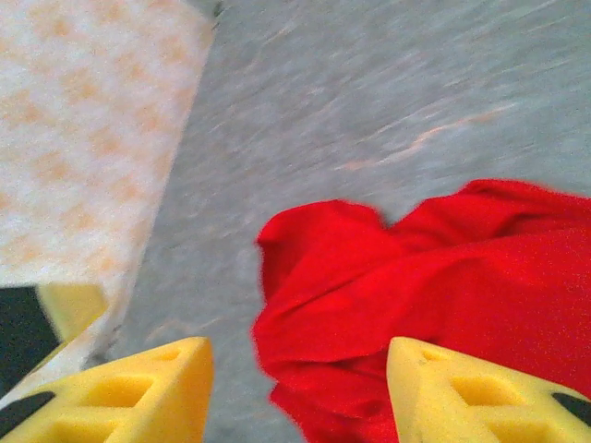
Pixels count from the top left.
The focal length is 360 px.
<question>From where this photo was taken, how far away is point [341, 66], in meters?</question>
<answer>The estimated depth of point [341, 66] from the camera is 0.451 meters.</answer>
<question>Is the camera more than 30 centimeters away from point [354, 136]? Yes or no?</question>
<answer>yes</answer>
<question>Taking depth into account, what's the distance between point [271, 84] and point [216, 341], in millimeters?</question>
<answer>The distance from point [271, 84] to point [216, 341] is 369 millimeters.</answer>
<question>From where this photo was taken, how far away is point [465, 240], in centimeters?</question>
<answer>The camera sees point [465, 240] at a depth of 29.3 centimeters.</answer>
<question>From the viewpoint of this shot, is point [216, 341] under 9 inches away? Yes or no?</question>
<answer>no</answer>
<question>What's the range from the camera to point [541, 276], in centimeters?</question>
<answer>Point [541, 276] lies at roughly 24.6 centimeters from the camera.</answer>
